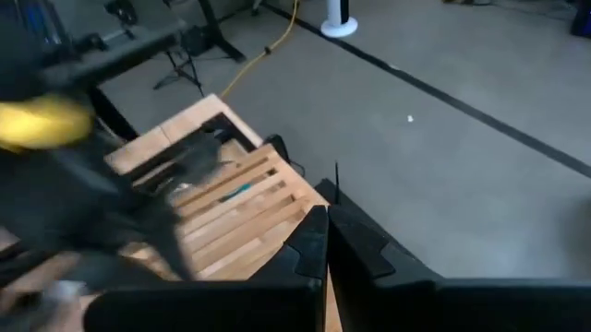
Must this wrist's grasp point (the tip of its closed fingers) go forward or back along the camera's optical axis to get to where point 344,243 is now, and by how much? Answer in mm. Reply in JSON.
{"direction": "back", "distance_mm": 32}

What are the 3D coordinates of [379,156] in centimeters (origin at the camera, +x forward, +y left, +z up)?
(166.1, -42.9, 5.9)

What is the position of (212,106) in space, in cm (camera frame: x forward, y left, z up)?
(78.3, 23.2, 15.8)

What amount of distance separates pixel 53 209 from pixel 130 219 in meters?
0.045

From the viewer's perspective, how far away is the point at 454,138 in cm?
165.0

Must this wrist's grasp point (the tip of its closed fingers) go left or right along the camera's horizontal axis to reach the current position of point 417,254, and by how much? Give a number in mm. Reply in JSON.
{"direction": "right", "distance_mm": 502}

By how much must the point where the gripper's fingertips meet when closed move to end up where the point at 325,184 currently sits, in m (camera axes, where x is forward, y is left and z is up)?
(0.921, -0.072, -0.043)

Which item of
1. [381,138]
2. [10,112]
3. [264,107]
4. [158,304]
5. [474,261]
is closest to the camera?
[158,304]

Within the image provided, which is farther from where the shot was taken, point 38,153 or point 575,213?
point 575,213

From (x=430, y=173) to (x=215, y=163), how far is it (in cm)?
151.3

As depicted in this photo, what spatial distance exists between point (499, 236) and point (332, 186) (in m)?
0.842

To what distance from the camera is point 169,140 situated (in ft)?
2.396

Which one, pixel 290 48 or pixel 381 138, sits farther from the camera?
pixel 290 48

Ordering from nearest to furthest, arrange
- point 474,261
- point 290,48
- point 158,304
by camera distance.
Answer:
point 158,304
point 474,261
point 290,48

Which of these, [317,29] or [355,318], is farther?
[317,29]

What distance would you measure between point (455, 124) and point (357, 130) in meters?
0.554

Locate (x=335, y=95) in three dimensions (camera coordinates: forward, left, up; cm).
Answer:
(201.6, -22.9, 48.1)

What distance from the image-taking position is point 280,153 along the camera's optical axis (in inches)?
26.08

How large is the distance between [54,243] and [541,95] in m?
2.249

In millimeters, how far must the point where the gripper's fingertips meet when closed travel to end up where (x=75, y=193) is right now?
129

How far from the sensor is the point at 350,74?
2.123 metres

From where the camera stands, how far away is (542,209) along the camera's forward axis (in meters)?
1.338

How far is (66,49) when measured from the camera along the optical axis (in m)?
0.734

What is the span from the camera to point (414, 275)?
0.195ft

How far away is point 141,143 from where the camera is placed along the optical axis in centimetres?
74.2

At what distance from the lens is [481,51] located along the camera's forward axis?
2056 mm

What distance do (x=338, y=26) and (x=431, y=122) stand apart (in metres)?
1.203
